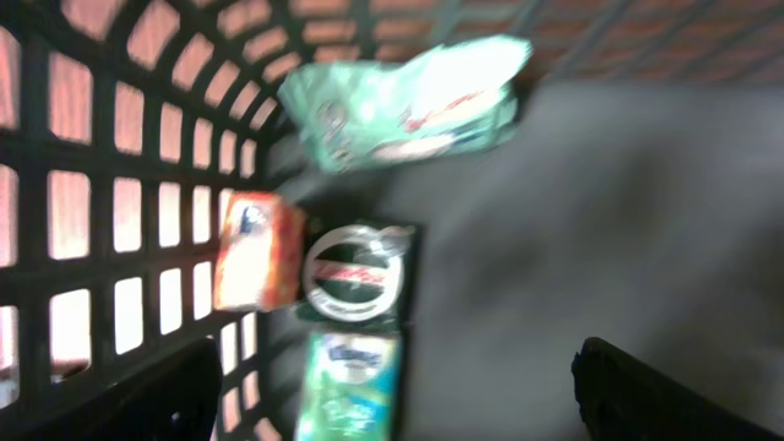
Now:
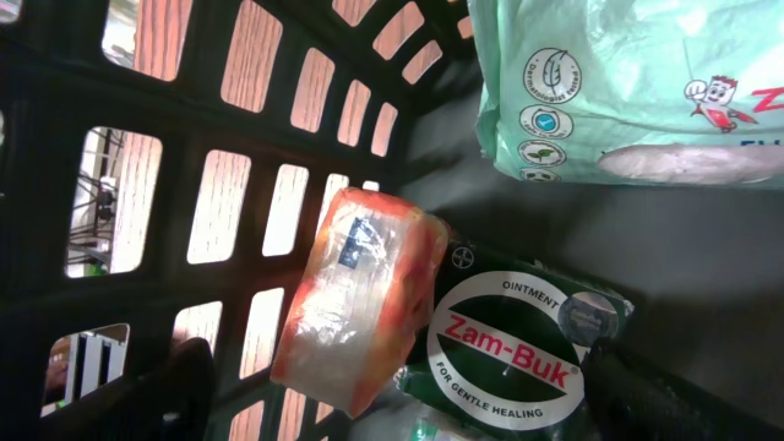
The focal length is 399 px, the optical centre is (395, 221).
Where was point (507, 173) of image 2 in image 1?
[329, 171]
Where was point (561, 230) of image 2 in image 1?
[372, 199]
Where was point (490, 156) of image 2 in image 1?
[317, 162]
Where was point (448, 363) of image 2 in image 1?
[322, 292]
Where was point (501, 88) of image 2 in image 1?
[310, 125]
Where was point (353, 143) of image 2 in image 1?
[231, 169]
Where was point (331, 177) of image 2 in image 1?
[223, 189]
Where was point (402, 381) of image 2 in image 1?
[296, 312]
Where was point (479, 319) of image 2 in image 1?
[334, 259]
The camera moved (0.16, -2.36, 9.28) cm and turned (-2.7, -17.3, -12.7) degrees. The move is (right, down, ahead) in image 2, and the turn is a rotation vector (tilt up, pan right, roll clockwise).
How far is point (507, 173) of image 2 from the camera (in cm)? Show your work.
Match in image 1: (329, 171)
Lens distortion: small
With the camera's turn undone = (329, 171) rotated by (2.7, 17.3, 12.7) degrees = (464, 152)
Disparity in x = 464 - 507 = -43 px
Pixels from centre = 464 - 395 = 69 px
Depth = (focal length * move right - pixels from centre * move ahead) / disparity = (399 * 0.16 - 69 * 9.28) / (-43) = (63.84 - 640.32) / (-43) = -576.48 / (-43) = 13.4 cm
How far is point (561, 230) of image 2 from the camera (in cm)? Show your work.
Match in image 1: (372, 199)
Lens distortion: small
With the camera's turn undone = (372, 199) rotated by (2.7, 17.3, 12.7) degrees = (501, 188)
Disparity in x = 501 - 561 = -60 px
Pixels from centre = 501 - 395 = 106 px
Depth = (focal length * move right - pixels from centre * move ahead) / disparity = (399 * 0.16 - 106 * 9.28) / (-60) = (63.84 - 983.68) / (-60) = -919.84 / (-60) = 15.3 cm
